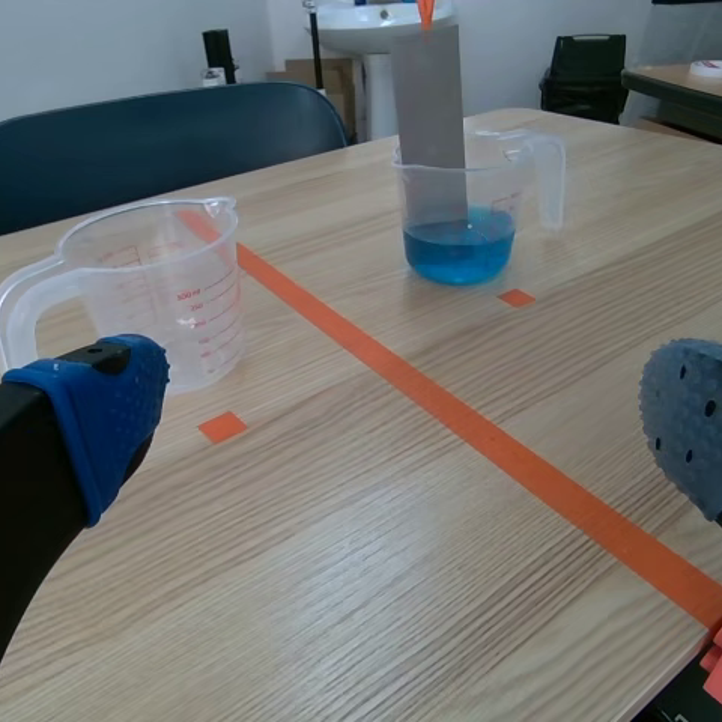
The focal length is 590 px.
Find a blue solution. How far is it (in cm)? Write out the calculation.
Pixel: (461, 251)
Endpoints: (412, 264), (514, 233)
Size in pixels = sqrt((514 - 412)^2 + (264 - 233)^2) = 107 px
True size: about 7.3 cm
Distance = focal length * true size / size in pixels = 590 * 7.3 / 107 = 40.3 cm
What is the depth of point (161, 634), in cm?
21.5
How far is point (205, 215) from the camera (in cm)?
33.8
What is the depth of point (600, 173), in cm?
60.1
